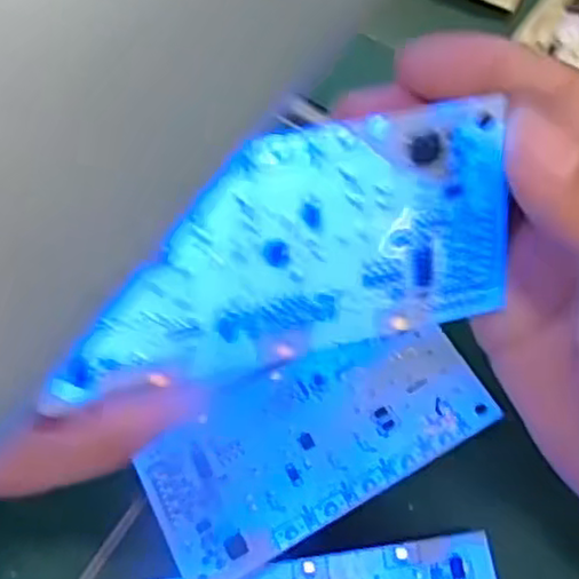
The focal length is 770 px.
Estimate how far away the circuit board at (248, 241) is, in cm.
17.7
